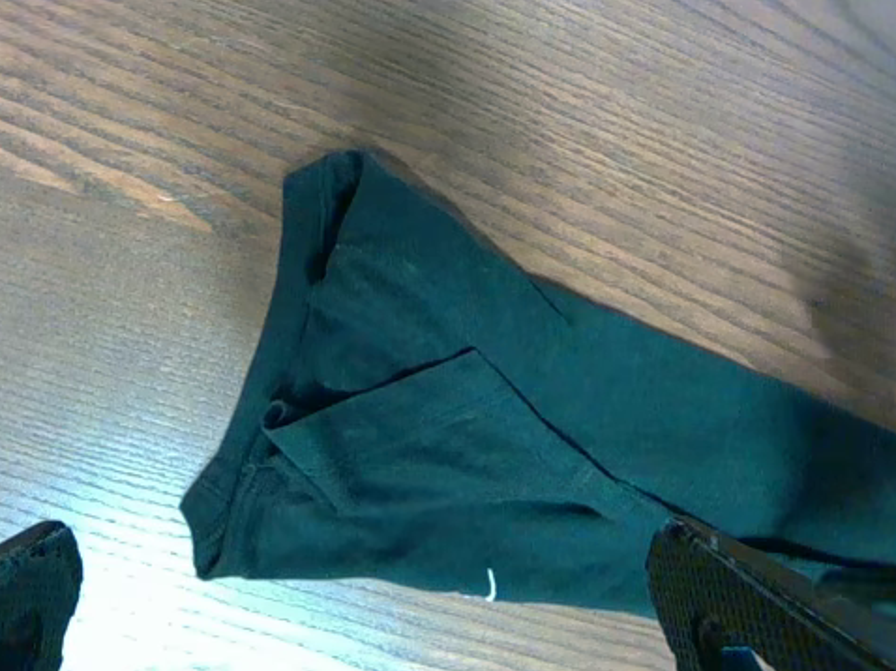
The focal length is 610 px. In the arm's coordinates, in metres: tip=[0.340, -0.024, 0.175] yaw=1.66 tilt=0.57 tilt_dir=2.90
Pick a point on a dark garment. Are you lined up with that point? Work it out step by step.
Dark garment: pixel (480, 428)
Going straight down, the gripper lands at: (280, 443)
Offset right in the picture ~ 0.096 m
Offset up in the picture ~ 0.006 m
Picture right, in the arm's axes = (cos(yaw), sin(yaw)) = (cos(1.66), sin(1.66)) = (-0.089, 0.996)
Picture up, in the arm's axes = (-sin(yaw), cos(yaw)) = (-0.996, -0.089)
Move = offset right * picture right + offset up * picture up = 0.096 * (-0.089, 0.996) + 0.006 * (-0.996, -0.089) = (-0.015, 0.095) m
New position = tip + move = (0.340, -0.024) + (-0.015, 0.095) = (0.325, 0.071) m
Distance to move = sqrt((-0.015)**2 + 0.095**2) = 0.096 m
Lined up (within 0.02 m)? 0.096 >= 0.02, so no
